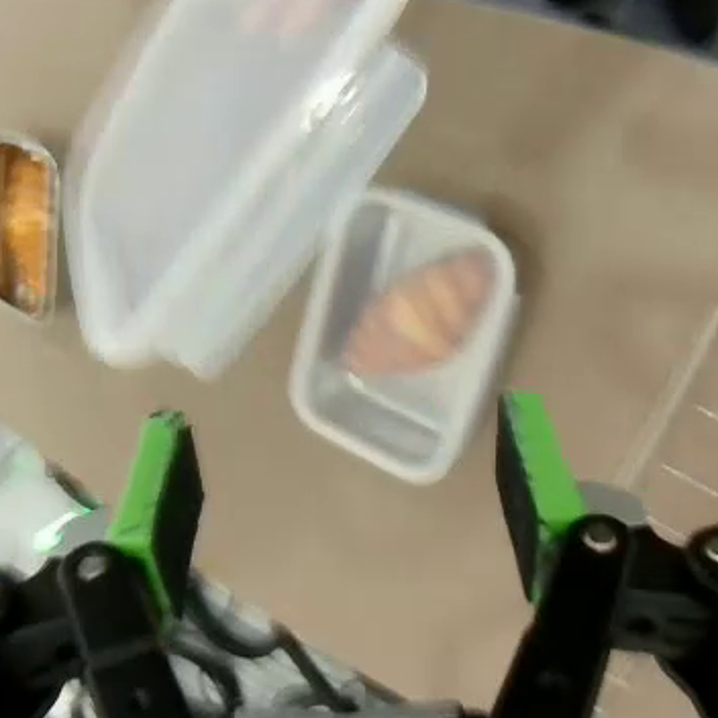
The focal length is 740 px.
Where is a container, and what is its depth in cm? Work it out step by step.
Position in the image: (402, 421)
Endpoints: (367, 459), (440, 204)
Apparent span = √((440 - 367)² + (459 - 204)²) = 265 px
Real span ≈ 20.4 cm
Distance from the camera = focal length · real span / apparent span = 740 · 20.4 / 265 = 57.0 cm
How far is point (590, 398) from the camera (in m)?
0.490
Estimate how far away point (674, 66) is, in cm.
43.8
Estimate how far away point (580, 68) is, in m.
0.470
